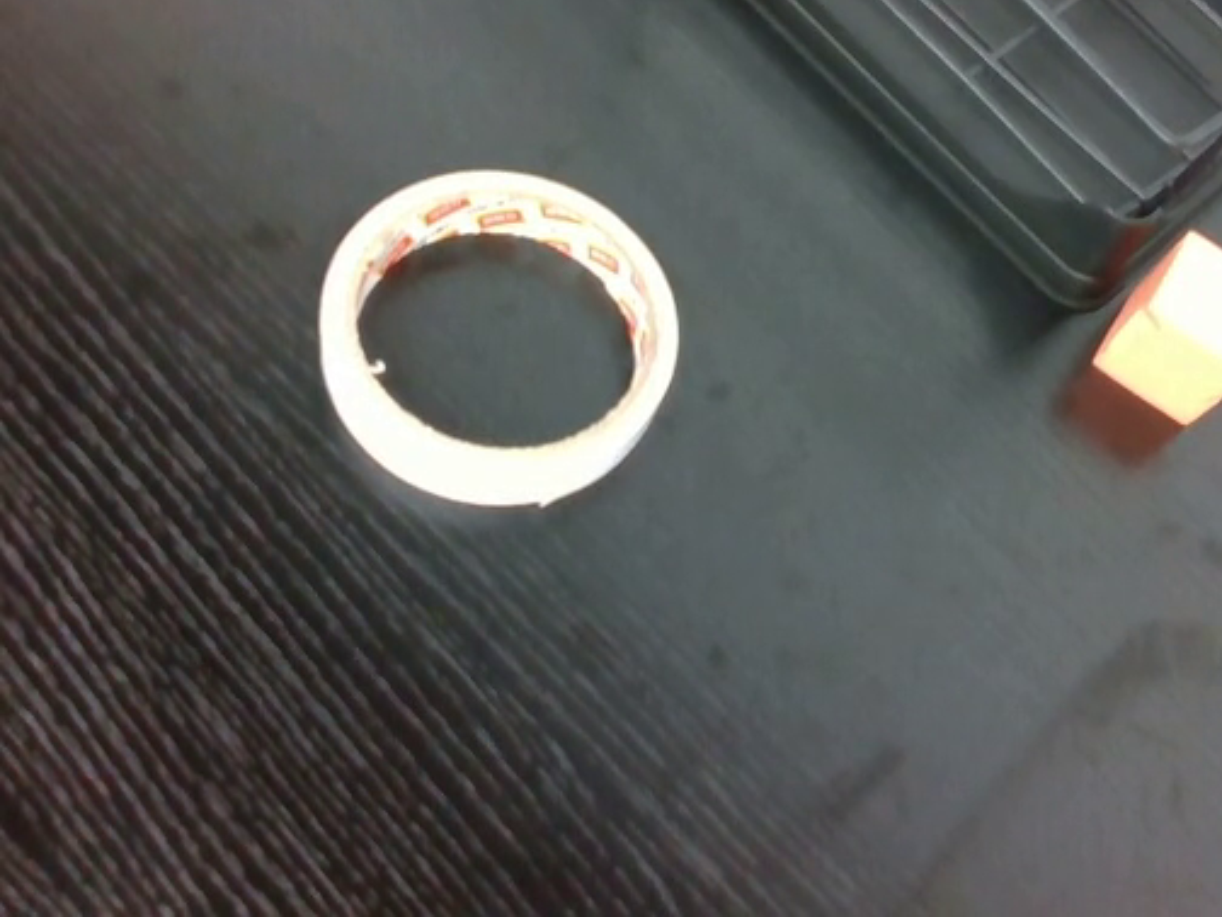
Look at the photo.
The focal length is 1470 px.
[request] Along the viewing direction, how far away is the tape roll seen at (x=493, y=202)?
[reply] Maybe 41.8cm.
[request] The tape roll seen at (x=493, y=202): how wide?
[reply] Probably around 9.4cm.
